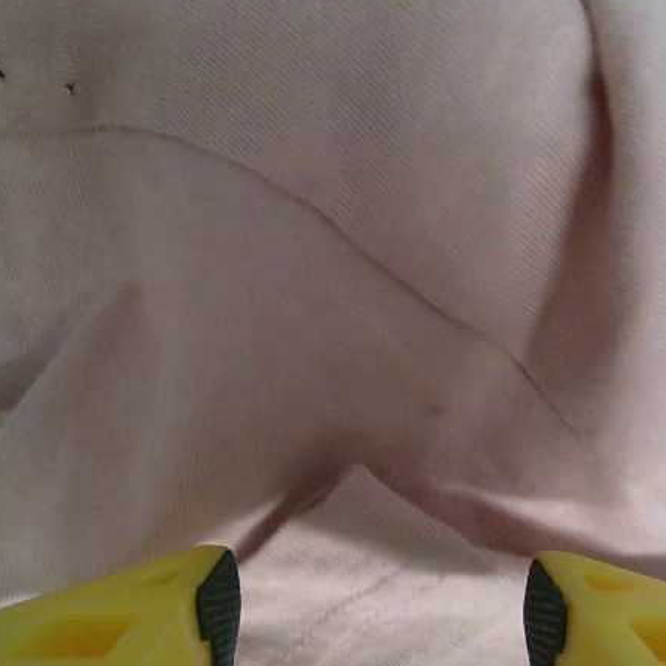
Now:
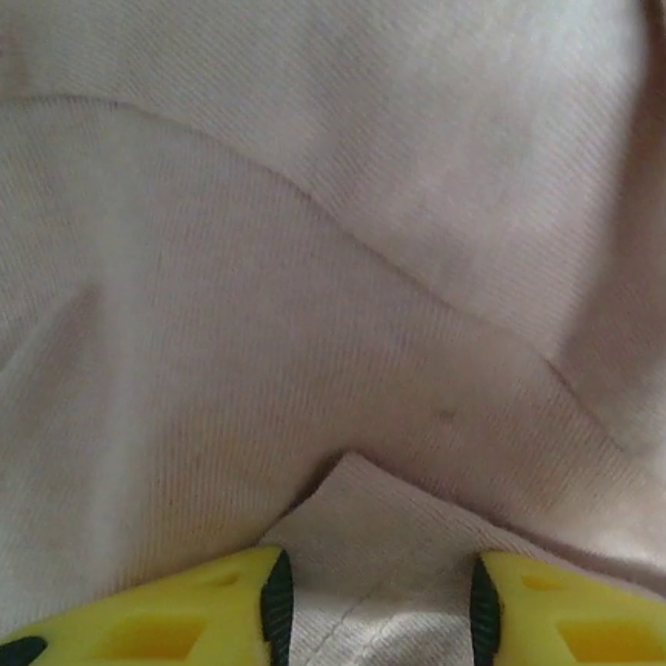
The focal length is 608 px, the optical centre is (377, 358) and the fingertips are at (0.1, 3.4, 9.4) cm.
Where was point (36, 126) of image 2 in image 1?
[95, 153]
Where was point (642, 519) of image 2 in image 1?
[589, 494]
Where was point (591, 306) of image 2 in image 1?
[549, 316]
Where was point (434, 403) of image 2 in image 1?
[425, 394]
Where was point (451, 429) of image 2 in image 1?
[438, 416]
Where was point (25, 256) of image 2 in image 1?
[78, 259]
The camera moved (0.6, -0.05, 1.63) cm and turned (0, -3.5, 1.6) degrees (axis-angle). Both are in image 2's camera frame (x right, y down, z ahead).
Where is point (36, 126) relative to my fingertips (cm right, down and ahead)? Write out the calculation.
Same point in image 1: (95, 153)
Lens distortion: small
Corrected for the turn = (95, 153) rotated by (0, 3.5, -1.6) degrees = (134, 166)
Disparity in x = 134 - 36 = 98 px
Pixels from centre = 134 - 377 = -243 px
Depth = (focal length * move right - pixels from centre * move ahead) / disparity = (608 * 0.6 - (-243) * 1.63) / 98 = (364.8 - (-396.09)) / 98 = 760.89 / 98 = 7.8 cm
Right of the camera = (x - centre x) * depth / focal length = (36 - 377) * 7.8 / 608 = -4.4 cm
Down from the camera = (y - centre y) * depth / focal length = (126 - 358) * 7.8 / 608 = -3.0 cm
Offset = (right, down, depth) - fingertips = (-4.4, -3.0, 7.8) - (0.1, 3.4, 9.4) = (-4.5, -6.4, -1.6) cm
Would the fingertips close on that exact spot? no
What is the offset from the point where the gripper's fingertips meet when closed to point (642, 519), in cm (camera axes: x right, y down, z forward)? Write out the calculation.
Same point in image 1: (589, 494)
Lens distortion: small
Corrected for the turn = (589, 494) rotated by (0, 3.5, -1.6) degrees = (635, 491)
Disparity in y = 491 - 519 = -28 px
Pixels from centre = 491 - 358 = 133 px
Depth = (focal length * move down - pixels from centre * move ahead) / disparity = (608 * (-0.05) - 133 * 1.63) / (-28) = (-30.4 - 216.79) / (-28) = -247.19 / (-28) = 8.8 cm
Right of the camera = (x - centre x) * depth / focal length = (642 - 377) * 8.8 / 608 = 3.8 cm
Down from the camera = (y - centre y) * depth / focal length = (519 - 358) * 8.8 / 608 = 2.3 cm
Offset = (right, down, depth) - fingertips = (3.8, 2.3, 8.8) - (0.1, 3.4, 9.4) = (3.7, -1.1, -0.6) cm
Would the fingertips close on that exact spot? maybe
